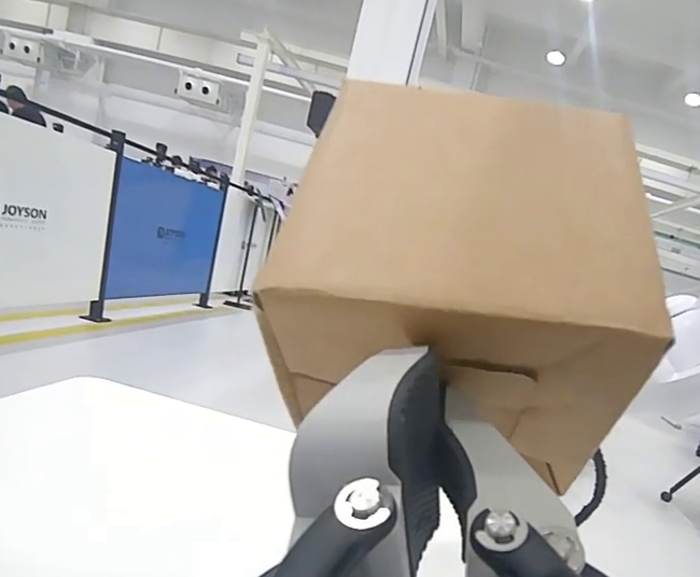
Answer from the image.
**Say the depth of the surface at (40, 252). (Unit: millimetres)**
3062 mm

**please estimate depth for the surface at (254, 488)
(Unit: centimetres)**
56.0 cm

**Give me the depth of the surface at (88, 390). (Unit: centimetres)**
74.0 cm

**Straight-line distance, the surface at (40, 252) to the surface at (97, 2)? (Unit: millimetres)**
4166 mm

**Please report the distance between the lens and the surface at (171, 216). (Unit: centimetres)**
417.4 cm

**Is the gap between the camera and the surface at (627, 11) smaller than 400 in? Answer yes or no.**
Yes

